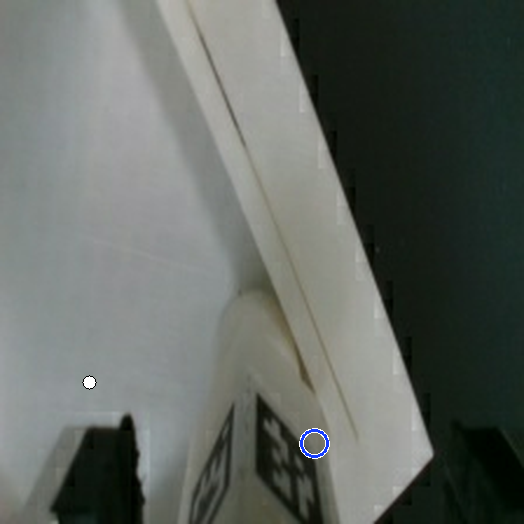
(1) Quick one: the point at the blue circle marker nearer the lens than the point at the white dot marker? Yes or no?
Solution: Yes
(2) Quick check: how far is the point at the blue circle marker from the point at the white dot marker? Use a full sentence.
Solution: The Euclidean distance from the point at the blue circle marker to the point at the white dot marker measures 0.097 m.
